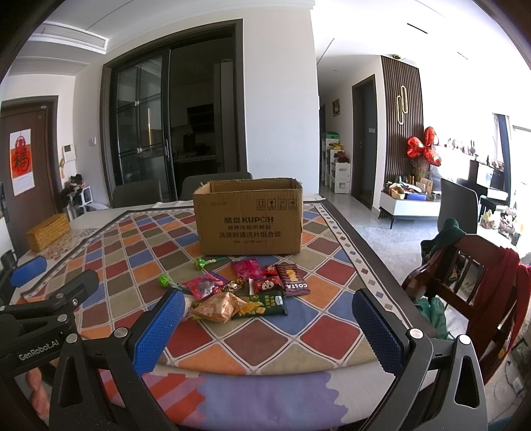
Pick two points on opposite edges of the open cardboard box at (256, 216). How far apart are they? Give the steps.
True span ≈ 22.9 cm
Opposite edges: (196, 219), (302, 215)
Span in pixels = √((302 − 196)² + (219 − 215)²) = 106 px
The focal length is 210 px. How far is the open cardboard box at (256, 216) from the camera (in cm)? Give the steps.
Depth = focal length × true span / span in pixels = 210 × 22.9 / 106 = 45.4 cm
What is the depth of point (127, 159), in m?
1.685
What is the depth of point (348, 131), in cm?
335.7
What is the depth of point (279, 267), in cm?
39.9
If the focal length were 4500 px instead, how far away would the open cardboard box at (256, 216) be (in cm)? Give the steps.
Depth = focal length × true span / span in pixels = 4500 × 22.9 / 106 = 972.2 cm
